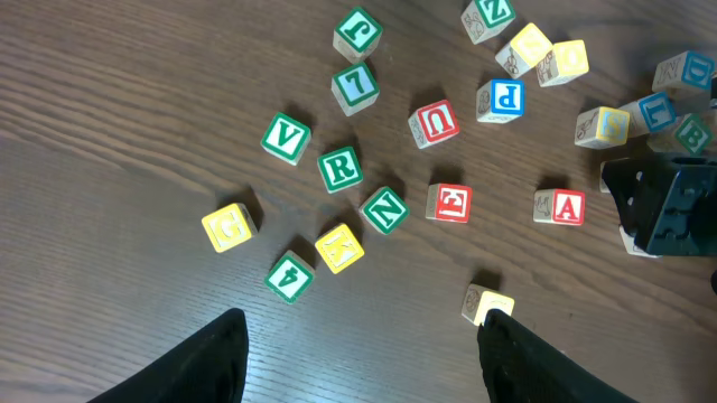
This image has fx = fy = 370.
Prompt: How far away from the fingertips is the yellow block at column 531, row 44, in inches?
Response: 12.4 in

Prompt: What forward distance along the approach axis separates the fingertips from the yellow cube at column 230, row 228, in inches?
Response: 6.9 in

Prompt: Give me the side offset to the yellow cube at column 230, row 228, measured from the fingertips. Give it in inches.
Response: left: 4.0 in

